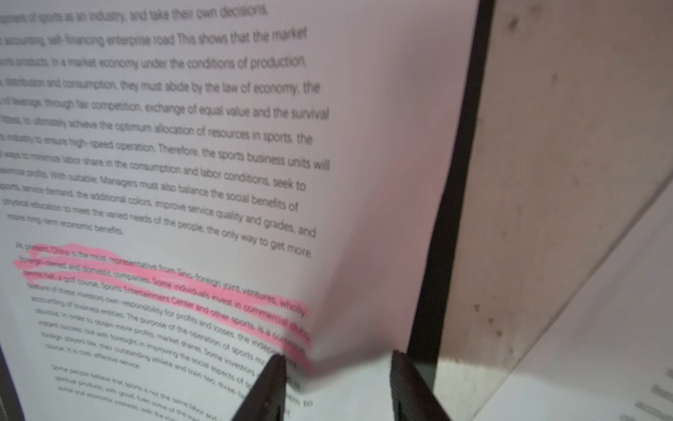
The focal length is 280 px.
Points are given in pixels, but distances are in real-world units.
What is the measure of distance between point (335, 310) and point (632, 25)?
0.11m

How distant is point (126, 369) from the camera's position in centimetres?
13.4

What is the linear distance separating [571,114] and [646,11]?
23mm

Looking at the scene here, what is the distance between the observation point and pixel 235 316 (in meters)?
0.11

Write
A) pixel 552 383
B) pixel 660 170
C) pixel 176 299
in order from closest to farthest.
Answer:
pixel 660 170, pixel 552 383, pixel 176 299

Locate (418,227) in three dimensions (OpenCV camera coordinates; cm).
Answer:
(2.6, 0.5, 8.7)

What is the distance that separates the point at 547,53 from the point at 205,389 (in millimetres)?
169

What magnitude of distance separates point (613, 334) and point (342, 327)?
0.275 feet

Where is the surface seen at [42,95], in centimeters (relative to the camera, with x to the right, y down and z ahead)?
(-10.7, -3.9, 10.1)

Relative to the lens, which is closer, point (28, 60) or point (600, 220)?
point (600, 220)

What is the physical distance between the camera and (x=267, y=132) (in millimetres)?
87

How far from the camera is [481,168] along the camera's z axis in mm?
80

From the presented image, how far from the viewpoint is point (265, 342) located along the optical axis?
111mm

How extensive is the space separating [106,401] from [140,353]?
47mm

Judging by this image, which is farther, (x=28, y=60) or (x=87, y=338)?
(x=87, y=338)

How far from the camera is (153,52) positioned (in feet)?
0.29

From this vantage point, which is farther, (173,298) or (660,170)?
(173,298)

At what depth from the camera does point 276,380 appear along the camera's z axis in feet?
0.26

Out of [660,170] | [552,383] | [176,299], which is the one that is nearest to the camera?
[660,170]

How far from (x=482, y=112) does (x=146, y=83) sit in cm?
10.4

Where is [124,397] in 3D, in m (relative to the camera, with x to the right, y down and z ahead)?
(-0.107, 0.089, 0.141)

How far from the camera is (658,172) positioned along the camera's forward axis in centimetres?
7.1

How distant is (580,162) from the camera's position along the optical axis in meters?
0.07
